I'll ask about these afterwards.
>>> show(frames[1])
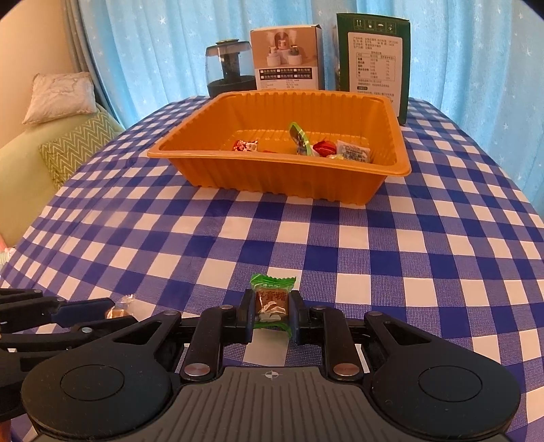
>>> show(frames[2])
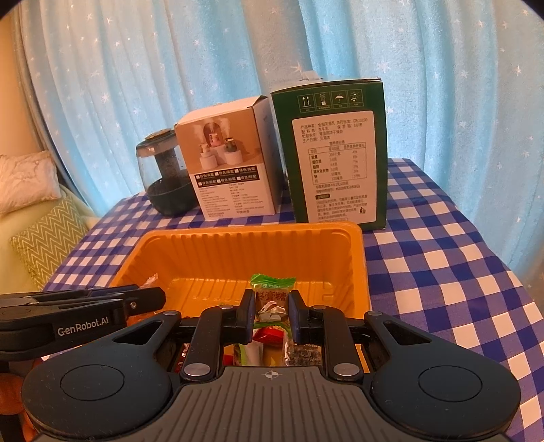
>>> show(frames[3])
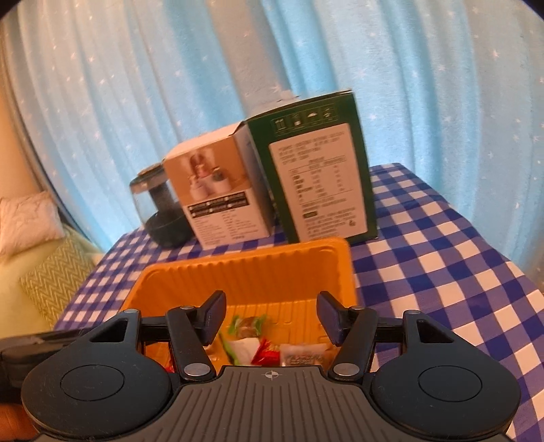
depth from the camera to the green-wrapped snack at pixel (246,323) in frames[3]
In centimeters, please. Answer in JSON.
{"estimate_cm": 26.8}
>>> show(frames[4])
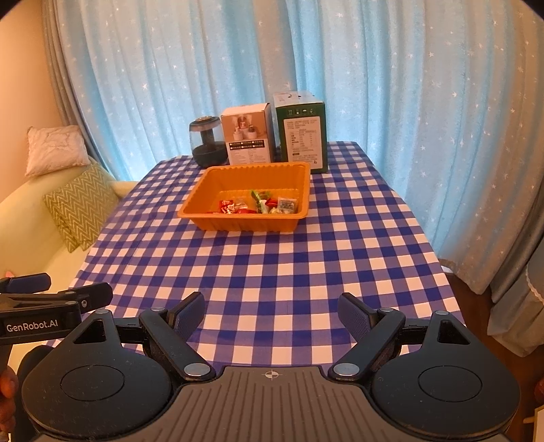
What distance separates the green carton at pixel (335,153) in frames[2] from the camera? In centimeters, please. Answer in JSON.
{"estimate_cm": 27.6}
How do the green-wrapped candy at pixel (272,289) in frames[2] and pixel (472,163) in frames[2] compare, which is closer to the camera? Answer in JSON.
{"estimate": "green-wrapped candy at pixel (272,289) in frames[2]"}
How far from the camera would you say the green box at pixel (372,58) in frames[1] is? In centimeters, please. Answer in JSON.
{"estimate_cm": 31.8}
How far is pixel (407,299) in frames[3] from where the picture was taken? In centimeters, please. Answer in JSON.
{"estimate_cm": 24.2}
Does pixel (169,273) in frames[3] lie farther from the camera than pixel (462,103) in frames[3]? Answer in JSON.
{"estimate": false}
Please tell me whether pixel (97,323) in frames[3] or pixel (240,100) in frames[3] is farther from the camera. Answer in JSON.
{"estimate": "pixel (240,100) in frames[3]"}
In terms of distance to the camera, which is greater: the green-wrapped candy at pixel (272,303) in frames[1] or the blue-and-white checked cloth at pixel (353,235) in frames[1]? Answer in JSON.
{"estimate": "blue-and-white checked cloth"}
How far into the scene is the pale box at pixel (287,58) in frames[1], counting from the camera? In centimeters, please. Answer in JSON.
{"estimate_cm": 41.5}
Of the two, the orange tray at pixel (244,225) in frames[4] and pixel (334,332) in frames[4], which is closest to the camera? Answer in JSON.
{"estimate": "pixel (334,332) in frames[4]"}
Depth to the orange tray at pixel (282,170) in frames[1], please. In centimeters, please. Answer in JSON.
{"estimate_cm": 23.4}
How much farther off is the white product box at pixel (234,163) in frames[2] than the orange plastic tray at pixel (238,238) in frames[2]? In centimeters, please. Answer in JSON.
{"estimate_cm": 10.0}
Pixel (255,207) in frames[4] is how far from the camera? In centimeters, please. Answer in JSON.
{"estimate_cm": 59.8}
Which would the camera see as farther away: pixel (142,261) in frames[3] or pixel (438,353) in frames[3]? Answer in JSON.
{"estimate": "pixel (142,261) in frames[3]"}
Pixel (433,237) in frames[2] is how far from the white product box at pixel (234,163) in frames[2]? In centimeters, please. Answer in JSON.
{"estimate_cm": 31.2}
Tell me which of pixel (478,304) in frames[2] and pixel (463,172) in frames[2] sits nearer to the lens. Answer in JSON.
{"estimate": "pixel (478,304) in frames[2]"}
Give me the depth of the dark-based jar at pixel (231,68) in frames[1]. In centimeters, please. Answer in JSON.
{"estimate_cm": 50.4}
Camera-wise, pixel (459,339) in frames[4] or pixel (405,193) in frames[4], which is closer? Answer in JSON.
{"estimate": "pixel (459,339) in frames[4]"}
